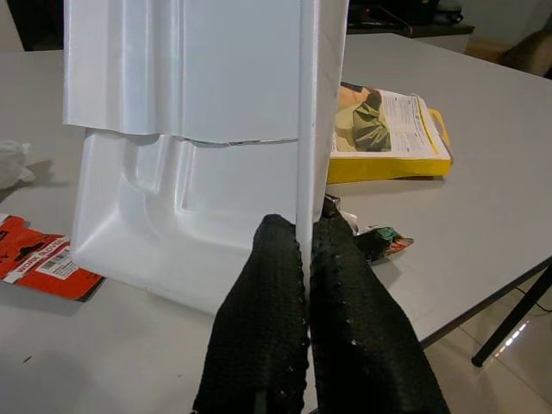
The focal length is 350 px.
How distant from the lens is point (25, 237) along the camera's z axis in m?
0.23

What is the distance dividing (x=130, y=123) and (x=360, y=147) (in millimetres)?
207

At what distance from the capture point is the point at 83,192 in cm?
14.3

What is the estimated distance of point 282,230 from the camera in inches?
3.26

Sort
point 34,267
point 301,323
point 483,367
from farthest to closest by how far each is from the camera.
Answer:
point 483,367, point 34,267, point 301,323

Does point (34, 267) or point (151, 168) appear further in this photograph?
point (34, 267)

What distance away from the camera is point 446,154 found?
0.33m

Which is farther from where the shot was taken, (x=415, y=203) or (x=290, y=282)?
(x=415, y=203)

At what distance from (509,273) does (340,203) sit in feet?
0.43

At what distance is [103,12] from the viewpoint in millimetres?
141

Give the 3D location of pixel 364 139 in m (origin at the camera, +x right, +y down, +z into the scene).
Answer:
(0.076, -0.056, 0.308)

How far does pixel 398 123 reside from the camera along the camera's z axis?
1.071 feet

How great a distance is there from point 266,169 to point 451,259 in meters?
0.18

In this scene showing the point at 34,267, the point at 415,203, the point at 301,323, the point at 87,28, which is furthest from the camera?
the point at 415,203

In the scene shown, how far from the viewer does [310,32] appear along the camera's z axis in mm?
82

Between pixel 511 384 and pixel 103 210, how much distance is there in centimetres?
110.0

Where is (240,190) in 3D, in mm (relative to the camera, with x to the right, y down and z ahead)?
(-16, -6, 151)

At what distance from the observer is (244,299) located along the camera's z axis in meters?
0.07

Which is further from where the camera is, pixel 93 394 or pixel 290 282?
pixel 93 394

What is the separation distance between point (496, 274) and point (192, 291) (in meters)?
0.22

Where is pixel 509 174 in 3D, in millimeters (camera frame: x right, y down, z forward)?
(239, -29, 360)

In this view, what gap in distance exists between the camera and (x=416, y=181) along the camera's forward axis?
0.34m

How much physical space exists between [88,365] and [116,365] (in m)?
0.01
